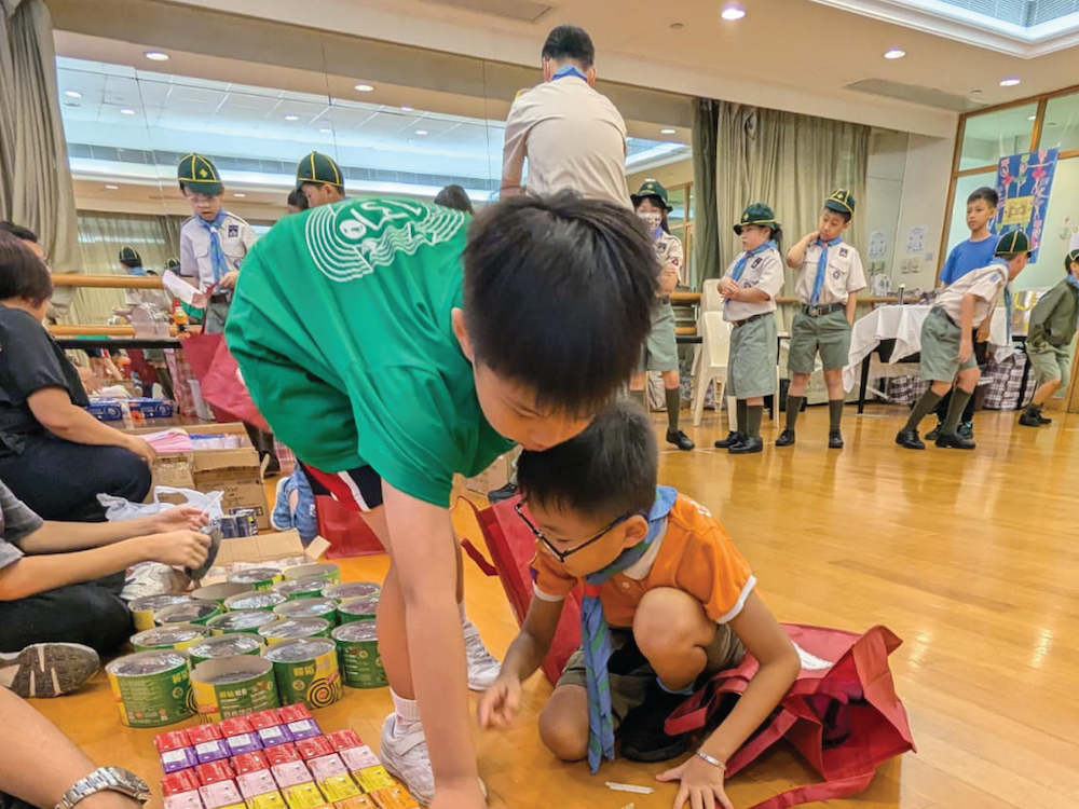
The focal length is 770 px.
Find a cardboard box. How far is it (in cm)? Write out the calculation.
Position in the image: (217, 470)
Endpoints: (130, 430), (265, 493)
Span in pixels = √((265 − 130)² + (493 − 430)²) = 149 px
True span ≈ 45.8 cm
Distance from the camera = focal length × true span / span in pixels = 770 × 45.8 / 149 = 236.7 cm
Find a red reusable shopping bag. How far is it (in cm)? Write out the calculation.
Position in the image: (519, 577)
Endpoints: (463, 497), (567, 659)
Span in pixels = √((567 − 463)² + (659 − 497)²) = 193 px
True span ≈ 35.5 cm
Distance from the camera = focal length × true span / span in pixels = 770 × 35.5 / 193 = 141.6 cm
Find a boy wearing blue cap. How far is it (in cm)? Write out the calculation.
Position in the image: (823, 312)
Endpoints: (789, 446), (838, 189)
Span in pixels = √((838 − 789)² + (446 − 189)²) = 262 px
True span ≈ 125.6 cm
Distance from the camera = focal length × true span / span in pixels = 770 × 125.6 / 262 = 369.1 cm
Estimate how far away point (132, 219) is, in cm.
419.3
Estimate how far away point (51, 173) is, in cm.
334.8
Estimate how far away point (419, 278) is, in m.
0.938
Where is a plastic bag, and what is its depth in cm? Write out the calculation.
Position in the image: (160, 505)
Endpoints: (98, 502), (220, 499)
Span in pixels = √((220 − 98)² + (502 − 499)²) = 122 px
True span ≈ 31.9 cm
Distance from the camera = focal length × true span / span in pixels = 770 × 31.9 / 122 = 201.3 cm
